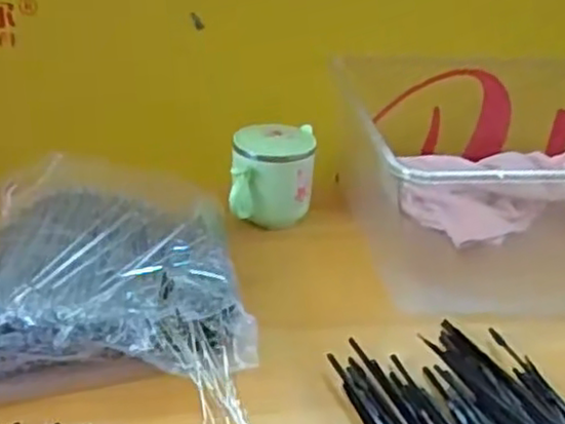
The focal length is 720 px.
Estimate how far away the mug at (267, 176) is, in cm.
70.4
